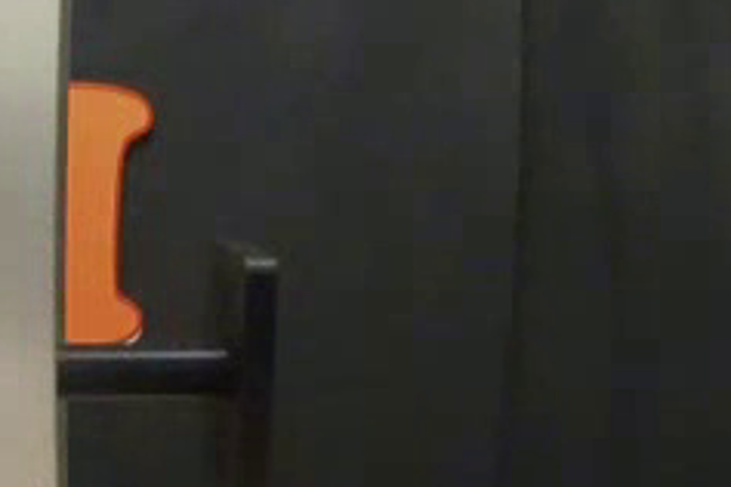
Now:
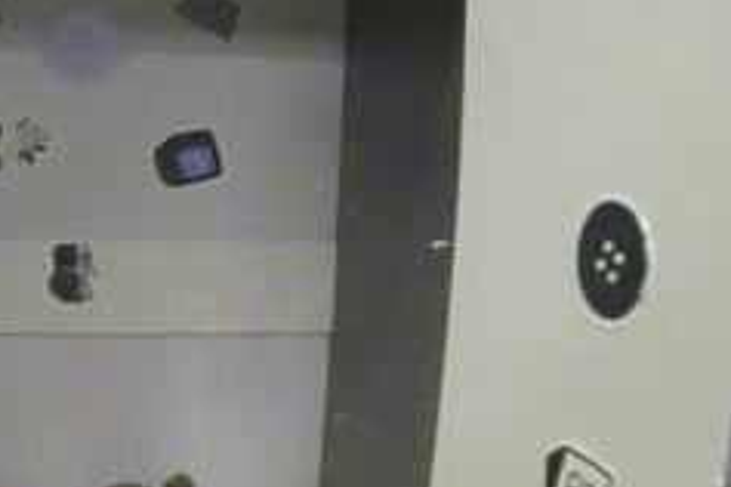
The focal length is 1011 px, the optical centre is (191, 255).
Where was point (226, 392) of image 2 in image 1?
out of view
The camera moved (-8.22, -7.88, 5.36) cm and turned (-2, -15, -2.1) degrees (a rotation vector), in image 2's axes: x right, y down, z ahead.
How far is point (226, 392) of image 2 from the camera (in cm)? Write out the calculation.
Same point in image 1: out of view, so can't triangulate
Depth ~ 70.5 cm
